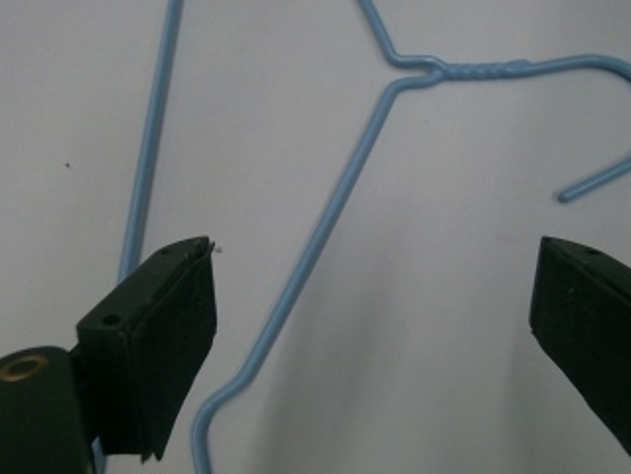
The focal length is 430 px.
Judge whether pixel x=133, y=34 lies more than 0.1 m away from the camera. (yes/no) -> Yes
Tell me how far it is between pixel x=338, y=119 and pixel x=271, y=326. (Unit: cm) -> 8.4 cm
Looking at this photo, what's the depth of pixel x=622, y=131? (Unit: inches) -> 6.0 in
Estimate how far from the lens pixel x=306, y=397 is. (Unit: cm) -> 14.5 cm
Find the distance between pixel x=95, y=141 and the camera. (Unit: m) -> 0.183 m
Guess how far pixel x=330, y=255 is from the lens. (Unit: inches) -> 6.2 in
